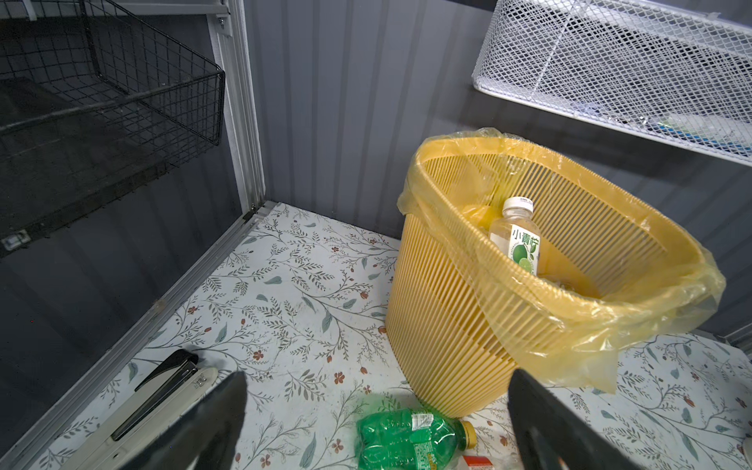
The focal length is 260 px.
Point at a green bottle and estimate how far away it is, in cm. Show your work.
Position in the image: (407, 440)
Endpoints: (359, 439), (476, 439)
Span in pixels = 476 - 359 = 117 px
Real span ~ 15.6 cm
Distance = focal length * real span / span in pixels = 260 * 15.6 / 117 = 34.7 cm
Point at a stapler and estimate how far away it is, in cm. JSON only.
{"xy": [162, 391], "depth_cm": 33.1}
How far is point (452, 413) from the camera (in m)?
0.36
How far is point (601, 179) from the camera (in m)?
0.33
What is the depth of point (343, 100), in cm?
51.1
